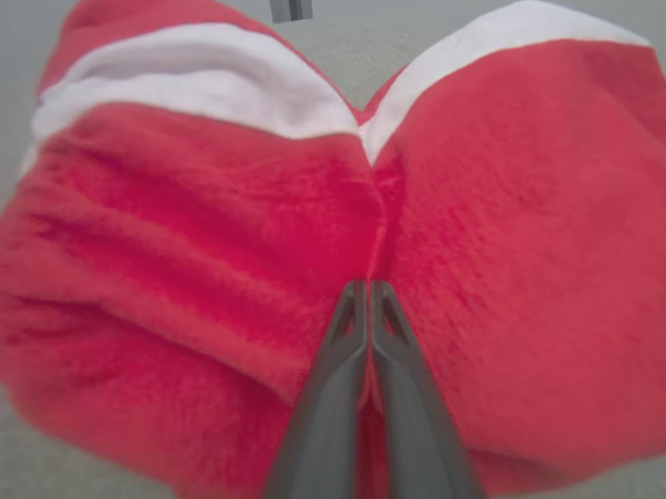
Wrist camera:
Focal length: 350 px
> camera distance: the surface at (108, 492) less than the surface at (14, 45)?
[A] Yes
[B] No
[A]
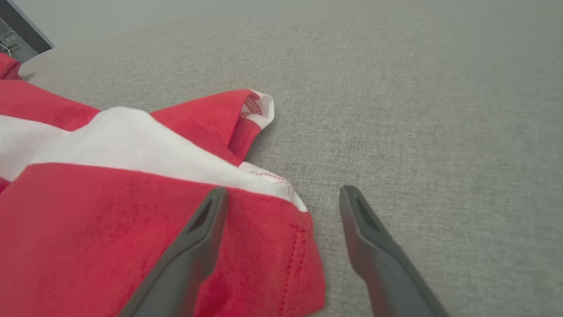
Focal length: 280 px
> camera distance: the garment at pixel (61, 238) less than the surface at (128, 103)?
[A] No
[B] Yes
[B]
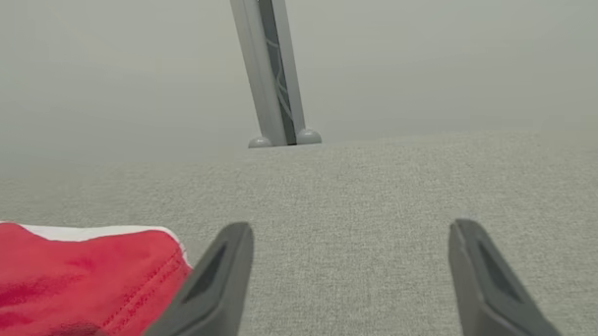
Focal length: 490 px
> camera distance: the surface at (508, 315) less than the surface at (53, 188)?
[A] Yes
[B] No
[A]
